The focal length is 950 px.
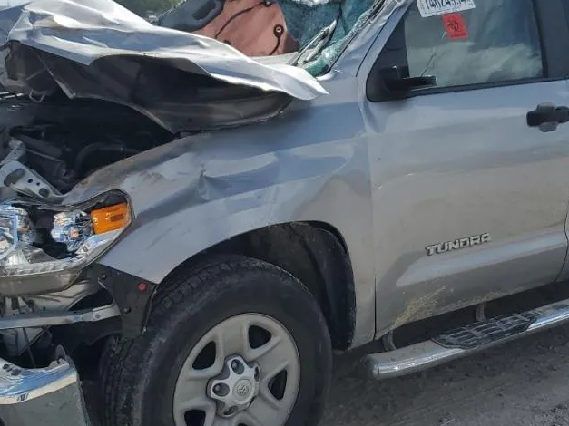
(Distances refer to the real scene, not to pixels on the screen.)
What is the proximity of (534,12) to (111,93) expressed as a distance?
2.21 m

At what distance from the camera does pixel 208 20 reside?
521 cm

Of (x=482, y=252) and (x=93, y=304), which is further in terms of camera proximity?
(x=482, y=252)

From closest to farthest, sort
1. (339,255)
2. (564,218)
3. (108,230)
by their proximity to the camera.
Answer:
(108,230)
(339,255)
(564,218)

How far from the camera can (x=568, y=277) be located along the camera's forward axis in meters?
4.88

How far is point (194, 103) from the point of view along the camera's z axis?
332 centimetres

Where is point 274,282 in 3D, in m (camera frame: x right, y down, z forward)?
(-0.04, 0.25, 3.48)

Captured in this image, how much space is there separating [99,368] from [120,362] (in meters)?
0.12

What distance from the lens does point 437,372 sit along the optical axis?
4.82 metres

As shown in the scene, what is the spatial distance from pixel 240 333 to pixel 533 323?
162cm

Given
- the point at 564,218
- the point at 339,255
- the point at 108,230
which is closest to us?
the point at 108,230

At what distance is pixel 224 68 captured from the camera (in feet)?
10.8

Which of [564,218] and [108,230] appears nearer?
[108,230]

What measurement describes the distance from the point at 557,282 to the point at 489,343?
1.41 meters

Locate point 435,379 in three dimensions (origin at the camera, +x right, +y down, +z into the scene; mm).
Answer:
(757, 836, 4732)

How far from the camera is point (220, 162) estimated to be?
3390mm

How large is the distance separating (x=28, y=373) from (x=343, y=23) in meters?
2.06

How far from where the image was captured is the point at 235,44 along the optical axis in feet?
16.2

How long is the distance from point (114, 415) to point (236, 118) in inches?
44.0

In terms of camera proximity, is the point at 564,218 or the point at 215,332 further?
the point at 564,218

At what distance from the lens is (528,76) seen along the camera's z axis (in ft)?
14.3

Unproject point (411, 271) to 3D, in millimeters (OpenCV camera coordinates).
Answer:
(537, 247, 3983)

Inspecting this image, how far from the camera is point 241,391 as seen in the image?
3461 mm
